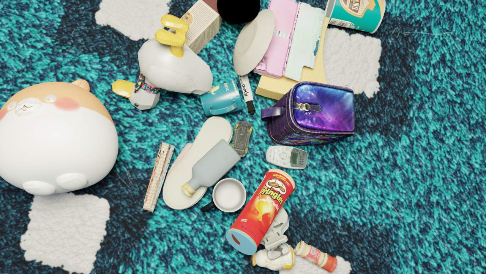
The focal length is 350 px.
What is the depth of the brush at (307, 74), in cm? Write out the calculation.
Opposite edges: (255, 91), (328, 23)
True size across the view ~ 28.4 cm
Size in pixels = sqrt((328 - 255)**2 + (91 - 23)**2) = 100 px
Depth = focal length * true size / size in pixels = 350 * 28.4 / 100 = 99.4 cm
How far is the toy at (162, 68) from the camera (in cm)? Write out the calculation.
Opposite edges: (188, 25), (131, 103)
True size across the view ~ 24.5 cm
Size in pixels = sqrt((188 - 131)**2 + (103 - 25)**2) = 97 px
Depth = focal length * true size / size in pixels = 350 * 24.5 / 97 = 88.4 cm
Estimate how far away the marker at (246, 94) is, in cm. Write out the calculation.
Opposite edges: (242, 75), (252, 114)
True size across the view ~ 11.3 cm
Size in pixels = sqrt((252 - 242)**2 + (114 - 75)**2) = 40 px
Depth = focal length * true size / size in pixels = 350 * 11.3 / 40 = 98.9 cm
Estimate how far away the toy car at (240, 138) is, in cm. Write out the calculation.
Opposite edges: (248, 122), (240, 157)
True size across the view ~ 9.7 cm
Size in pixels = sqrt((248 - 240)**2 + (157 - 122)**2) = 36 px
Depth = focal length * true size / size in pixels = 350 * 9.7 / 36 = 94.3 cm
